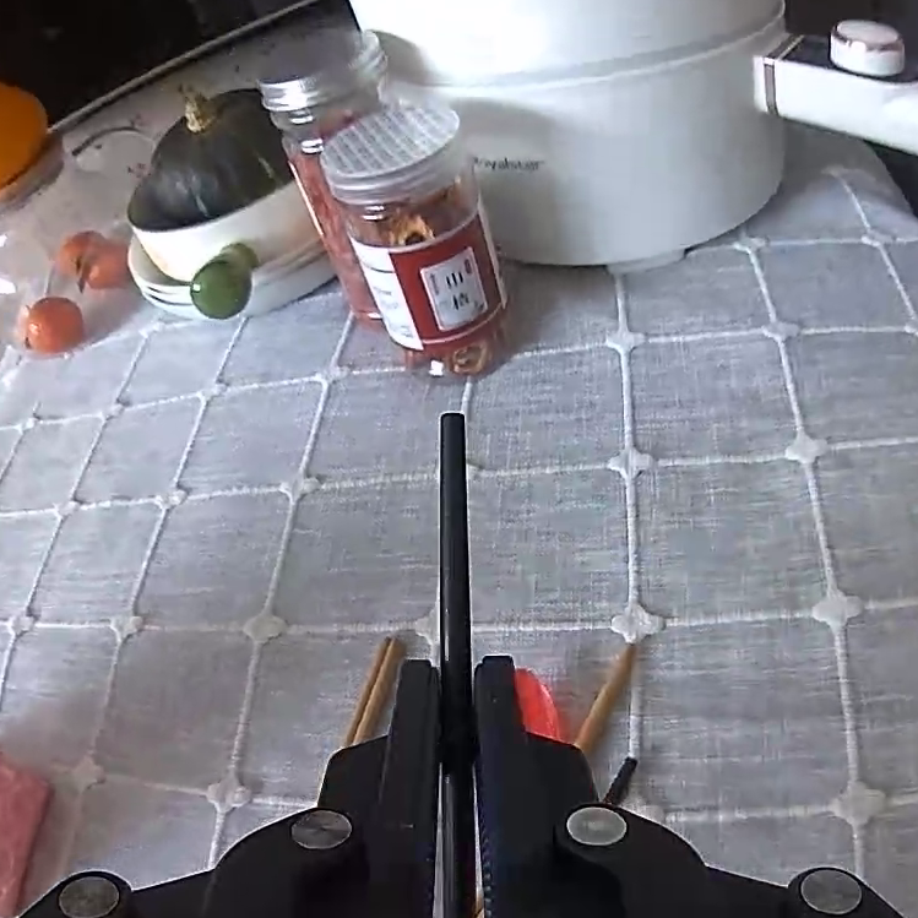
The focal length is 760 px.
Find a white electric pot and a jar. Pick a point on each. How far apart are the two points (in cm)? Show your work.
White electric pot: pixel (601, 27), depth ≈ 25.4 cm
Jar: pixel (403, 188), depth ≈ 26.4 cm
Gap in the image plane ≈ 10.4 cm
Depth gap = 26.4 - 25.4 = 1.0 cm
Straight-line distance = √(gap in the image plane² + depth gap²) = √(10.4² + 1.0²) = 10.4 cm
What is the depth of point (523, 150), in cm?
30.7
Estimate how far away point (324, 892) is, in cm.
7.1
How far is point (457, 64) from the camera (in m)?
0.282
